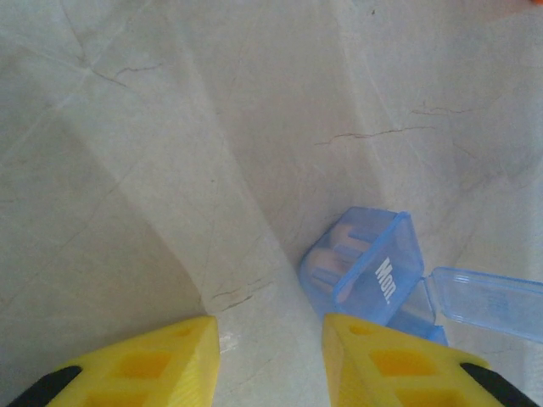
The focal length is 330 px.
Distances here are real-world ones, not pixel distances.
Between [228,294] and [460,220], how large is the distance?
0.140m

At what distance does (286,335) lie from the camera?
0.362 feet

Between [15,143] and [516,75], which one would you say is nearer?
[15,143]

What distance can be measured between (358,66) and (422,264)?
70 millimetres

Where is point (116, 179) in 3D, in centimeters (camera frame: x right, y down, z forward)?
(-3.3, -0.6, 7.3)

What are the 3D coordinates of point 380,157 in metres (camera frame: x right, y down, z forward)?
(0.043, -0.018, 0.127)

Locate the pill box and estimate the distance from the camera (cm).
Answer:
(365, 271), 9.4 cm

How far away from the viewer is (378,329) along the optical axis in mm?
77

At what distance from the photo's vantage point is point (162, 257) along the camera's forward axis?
0.082 m

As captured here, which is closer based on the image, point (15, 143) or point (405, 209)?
point (15, 143)

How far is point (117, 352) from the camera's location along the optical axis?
6.9cm

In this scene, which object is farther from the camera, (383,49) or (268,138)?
(383,49)

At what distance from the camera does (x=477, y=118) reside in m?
0.170

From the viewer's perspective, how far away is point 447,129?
0.154 metres

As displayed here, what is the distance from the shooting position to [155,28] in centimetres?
7.3

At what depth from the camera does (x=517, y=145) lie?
0.208 m

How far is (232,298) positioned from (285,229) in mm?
26

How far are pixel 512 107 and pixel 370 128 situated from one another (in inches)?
5.24
